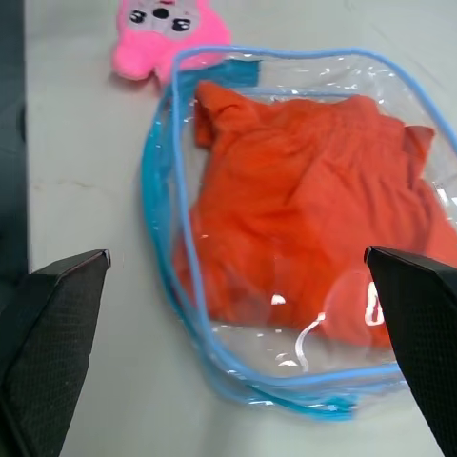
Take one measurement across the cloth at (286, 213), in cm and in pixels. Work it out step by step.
Actual span ≈ 16.3 cm
Edge pixels: (193, 205), (453, 229)
Span in pixels = sqrt((453 - 193)^2 + (229 - 205)^2) = 261 px
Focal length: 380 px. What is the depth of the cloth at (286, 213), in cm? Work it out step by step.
Distance from the camera = focal length * actual span / span in pixels = 380 * 16.3 / 261 = 23.7 cm
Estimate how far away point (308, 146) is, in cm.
25.6
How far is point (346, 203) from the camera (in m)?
0.234
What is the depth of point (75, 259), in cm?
8.8
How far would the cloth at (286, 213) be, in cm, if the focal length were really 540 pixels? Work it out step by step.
Distance from the camera = focal length * actual span / span in pixels = 540 * 16.3 / 261 = 33.7 cm
